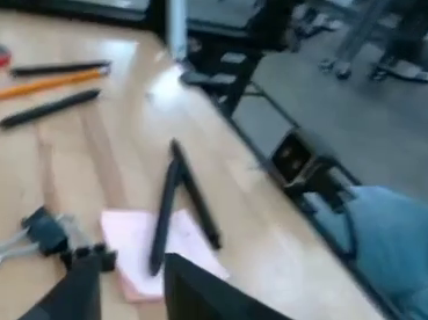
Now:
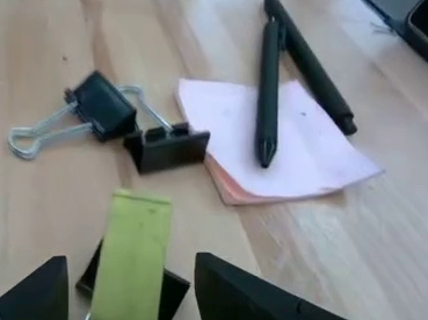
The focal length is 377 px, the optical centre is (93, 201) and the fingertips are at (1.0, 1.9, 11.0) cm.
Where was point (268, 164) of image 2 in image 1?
[156, 273]
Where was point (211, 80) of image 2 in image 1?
[125, 209]
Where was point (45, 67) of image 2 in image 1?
[7, 198]
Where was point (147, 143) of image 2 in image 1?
[75, 259]
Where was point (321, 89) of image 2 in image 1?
[204, 214]
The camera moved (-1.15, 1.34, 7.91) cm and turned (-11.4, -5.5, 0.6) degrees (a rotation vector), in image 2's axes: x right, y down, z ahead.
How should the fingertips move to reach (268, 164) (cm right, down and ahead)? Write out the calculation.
In image 1: (156, 273)
Lens distortion: small
Corrected for the turn = (156, 273) rotated by (11.4, 5.5, -0.6) degrees = (193, 197)
Shift in x = 193 - 268 = -75 px
Pixels from centre = 193 - 93 = 100 px
Depth = (focal length × move right - pixels from centre × move ahead) / shift = (377 × (-1.15) - 100 × 7.91) / (-75) = (-433.55 - 791) / (-75) = -1224.55 / (-75) = 16.3 cm
Right of the camera = (x - centre x) × depth / focal length = (268 - 93) × 16.3 / 377 = 7.6 cm
Down from the camera = (y - centre y) × depth / focal length = (164 - 201) × 16.3 / 377 = -1.6 cm
From the fingertips = (right, down, depth) - fingertips = (7.6, -1.6, 16.3) - (1.0, 1.9, 11.0) = (6.6, -3.5, 5.3) cm
Between the fingers? no
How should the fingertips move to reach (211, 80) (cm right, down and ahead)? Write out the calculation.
In image 1: (125, 209)
Lens distortion: small
Corrected for the turn = (125, 209) rotated by (11.4, 5.5, -0.6) degrees = (162, 132)
Shift in y = 132 - 80 = 52 px
Pixels from centre = 132 - 201 = -69 px
Depth = (focal length × move down - pixels from centre × move ahead) / shift = (377 × 1.34 - (-69) × 7.91) / 52 = (505.18 - (-545.79)) / 52 = 1050.97 / 52 = 20.2 cm
Right of the camera = (x - centre x) × depth / focal length = (211 - 93) × 20.2 / 377 = 6.3 cm
Down from the camera = (y - centre y) × depth / focal length = (80 - 201) × 20.2 / 377 = -6.5 cm
From the fingertips = (right, down, depth) - fingertips = (6.3, -6.5, 20.2) - (1.0, 1.9, 11.0) = (5.3, -8.4, 9.2) cm
Between the fingers? no
